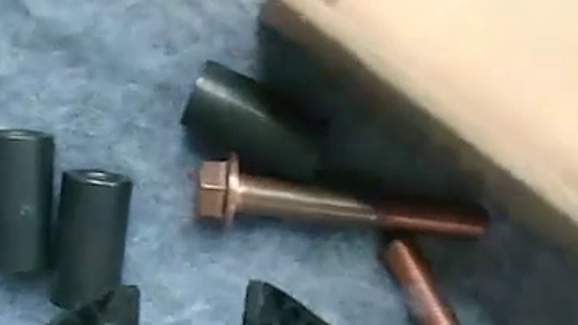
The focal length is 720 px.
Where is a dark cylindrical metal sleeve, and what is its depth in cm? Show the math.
Location: (93, 194)
Opposite edges: (57, 236), (125, 244)
Span in the image = sqrt((125 - 57)^2 + (244 - 236)^2) = 68 px
Real span: about 1.7 cm
Distance = focal length * real span / span in the image = 720 * 1.7 / 68 = 18.0 cm
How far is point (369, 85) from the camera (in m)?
0.158
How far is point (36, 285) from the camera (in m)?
0.197
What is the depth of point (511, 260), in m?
0.191
